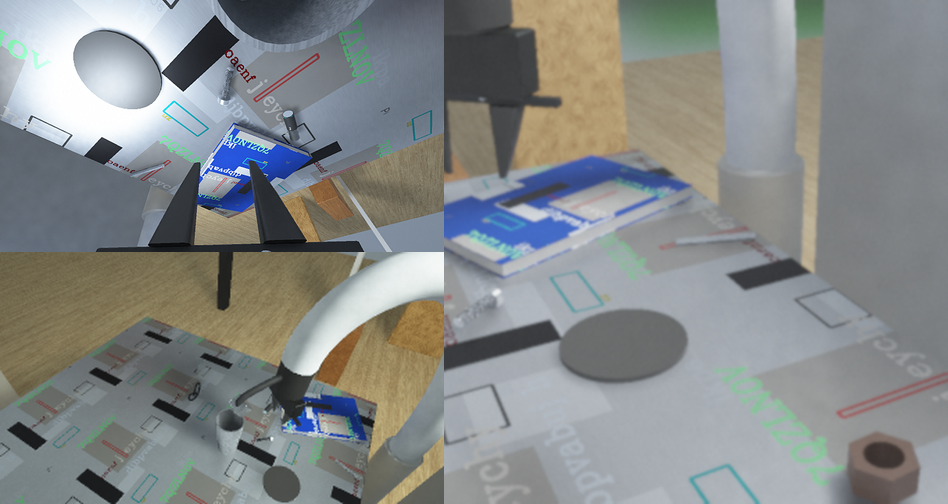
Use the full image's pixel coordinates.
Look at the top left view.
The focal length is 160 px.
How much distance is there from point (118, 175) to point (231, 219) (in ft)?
7.739

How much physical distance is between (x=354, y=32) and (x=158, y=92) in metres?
0.217

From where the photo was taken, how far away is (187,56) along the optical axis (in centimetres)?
17.1

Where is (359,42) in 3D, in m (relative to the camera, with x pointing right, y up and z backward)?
(0.145, 0.087, -0.171)

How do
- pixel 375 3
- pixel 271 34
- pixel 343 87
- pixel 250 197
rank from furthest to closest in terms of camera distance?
pixel 250 197, pixel 343 87, pixel 375 3, pixel 271 34

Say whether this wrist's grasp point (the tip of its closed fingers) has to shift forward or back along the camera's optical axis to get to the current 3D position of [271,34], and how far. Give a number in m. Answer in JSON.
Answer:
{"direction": "back", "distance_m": 0.048}

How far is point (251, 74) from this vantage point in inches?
7.34

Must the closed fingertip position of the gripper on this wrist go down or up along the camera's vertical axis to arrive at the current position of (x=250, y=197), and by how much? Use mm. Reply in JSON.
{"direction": "down", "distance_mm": 124}

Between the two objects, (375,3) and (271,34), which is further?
(375,3)

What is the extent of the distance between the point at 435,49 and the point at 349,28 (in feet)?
0.360

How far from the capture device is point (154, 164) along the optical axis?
0.281m

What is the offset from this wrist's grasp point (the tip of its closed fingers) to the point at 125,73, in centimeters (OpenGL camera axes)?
(-10.6, 8.4, -5.4)

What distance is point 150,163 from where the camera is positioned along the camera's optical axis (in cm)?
27.9

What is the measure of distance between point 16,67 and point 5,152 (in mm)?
371

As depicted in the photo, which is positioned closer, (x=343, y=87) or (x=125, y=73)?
(x=125, y=73)

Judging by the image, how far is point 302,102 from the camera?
0.214m

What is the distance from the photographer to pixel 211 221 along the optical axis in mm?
2486

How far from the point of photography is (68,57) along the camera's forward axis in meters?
0.165

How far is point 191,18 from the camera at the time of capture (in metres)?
0.149

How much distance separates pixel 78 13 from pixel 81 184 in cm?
48.1

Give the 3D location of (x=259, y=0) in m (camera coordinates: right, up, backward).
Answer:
(0.029, 0.096, -0.125)

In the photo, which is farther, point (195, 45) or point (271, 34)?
point (195, 45)

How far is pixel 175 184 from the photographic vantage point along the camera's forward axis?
32.5 cm

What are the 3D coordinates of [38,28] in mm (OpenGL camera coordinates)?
(-168, 89, -149)

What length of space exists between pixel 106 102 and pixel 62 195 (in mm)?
394

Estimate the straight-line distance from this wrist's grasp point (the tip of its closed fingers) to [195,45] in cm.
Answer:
12.1

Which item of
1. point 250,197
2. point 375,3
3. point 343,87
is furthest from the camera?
point 250,197
